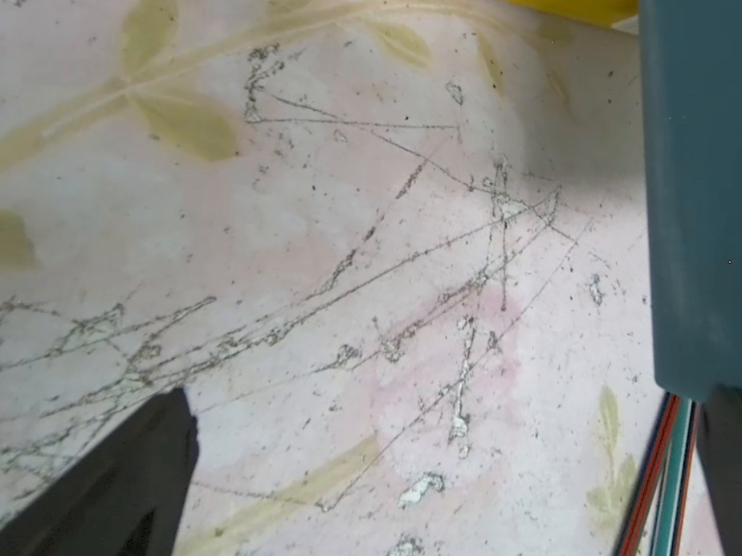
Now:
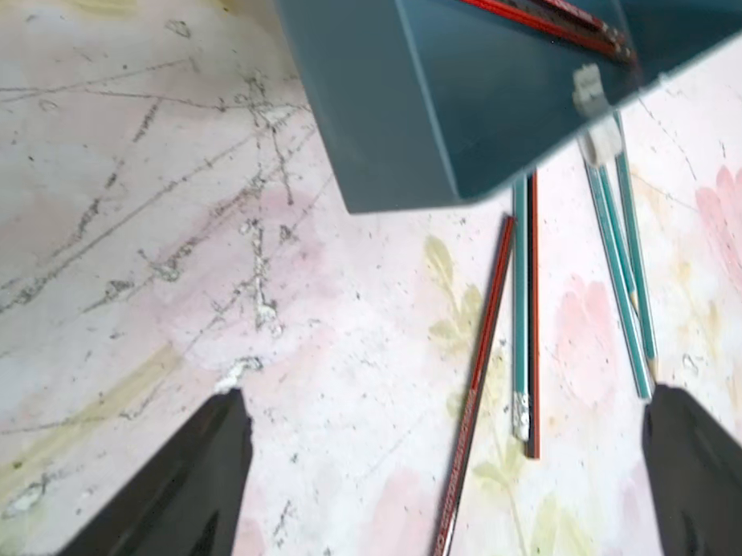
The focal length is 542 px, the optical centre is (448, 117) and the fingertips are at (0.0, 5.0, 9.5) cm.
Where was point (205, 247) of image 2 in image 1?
[427, 333]
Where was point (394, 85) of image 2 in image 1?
out of view
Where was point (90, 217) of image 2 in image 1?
[344, 268]
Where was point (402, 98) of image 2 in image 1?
out of view
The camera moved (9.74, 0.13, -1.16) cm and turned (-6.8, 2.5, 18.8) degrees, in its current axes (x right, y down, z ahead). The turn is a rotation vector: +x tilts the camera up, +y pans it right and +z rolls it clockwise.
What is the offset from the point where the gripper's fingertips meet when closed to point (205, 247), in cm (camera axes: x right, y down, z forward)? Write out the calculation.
In image 1: (427, 333)
Lens distortion: small
With the camera's turn undone = (427, 333) rotated by (6.8, -2.5, -18.8) degrees = (463, 262)
Shift in x = 463 − 205 = 258 px
Pixels from centre = 463 − 448 = 15 px
Depth = (focal length × move right − pixels from centre × move ahead) / shift = (542 × 9.74 − 15 × (-1.16)) / 258 = (5279.08 − (-17.4)) / 258 = 5296.48 / 258 = 20.5 cm
Right of the camera ≈ -9.2 cm
Down from the camera ≈ 4.6 cm
Offset = (right, down, depth) − fingertips = (-9.2, 4.6, 20.5) − (0.0, 5.0, 9.5) = (-9.2, -0.4, 11.0) cm
Between the fingers? no
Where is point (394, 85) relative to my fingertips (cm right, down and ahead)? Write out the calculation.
In image 1: out of view, so can't triangulate
Estimated depth ≈ 12.9 cm
Right of the camera = (x − centre x) × depth / focal length = (394 − 448) × 12.9 / 542 = -1.3 cm
Down from the camera = (y − centre y) × depth / focal length = (85 − 117) × 12.9 / 542 = -0.8 cm
Offset = (right, down, depth) − fingertips = (-1.3, -0.8, 12.9) − (0.0, 5.0, 9.5) = (-1.3, -5.8, 3.4) cm
Between the fingers? no
